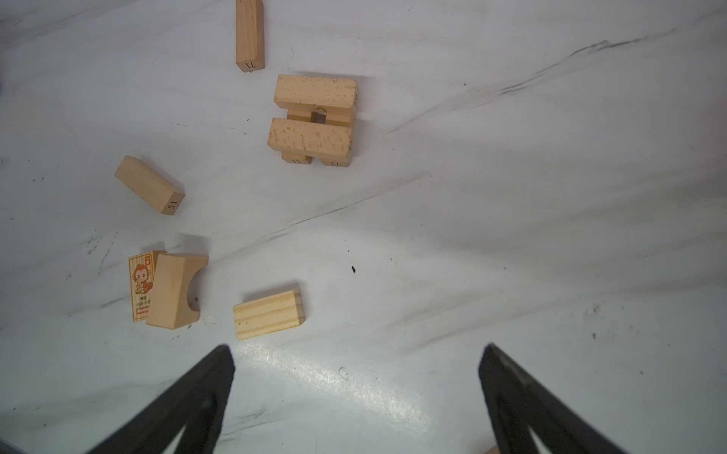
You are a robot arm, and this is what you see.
If the curved block near (170, 313) swapped spots with whatever lies at the centre of the frame, would the curved block near (170, 313) head left or right?
a. left b. right
b
If the plain wood block near (243, 54) were pushed to the right in the image, would it end up nearer the photo's centre?
a. yes b. no
a
Pushing it toward the image centre, which direction does the plain wood block near (243, 54) go: right or left?
a. left b. right
b
